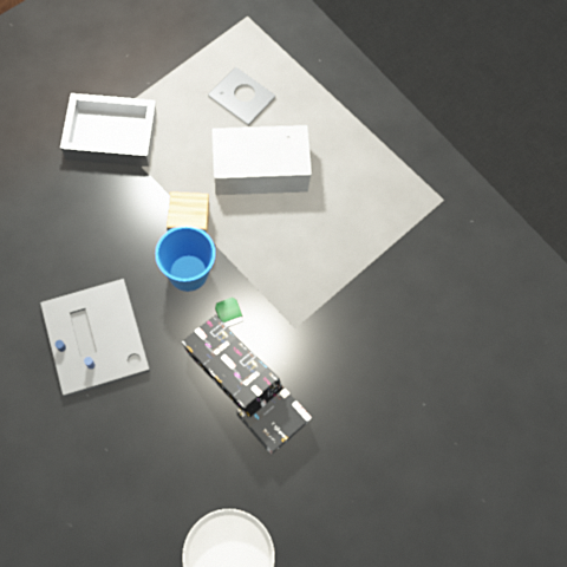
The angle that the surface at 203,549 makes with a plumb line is 90°.
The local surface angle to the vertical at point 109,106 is 6°.
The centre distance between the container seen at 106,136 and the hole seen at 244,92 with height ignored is 21.3 centimeters.
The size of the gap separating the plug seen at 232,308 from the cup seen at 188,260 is 3.3 centimeters.
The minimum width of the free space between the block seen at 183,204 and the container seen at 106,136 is 7.7 centimeters.
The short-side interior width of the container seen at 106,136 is 7.4 centimeters.
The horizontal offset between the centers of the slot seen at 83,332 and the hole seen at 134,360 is 8.1 centimeters.
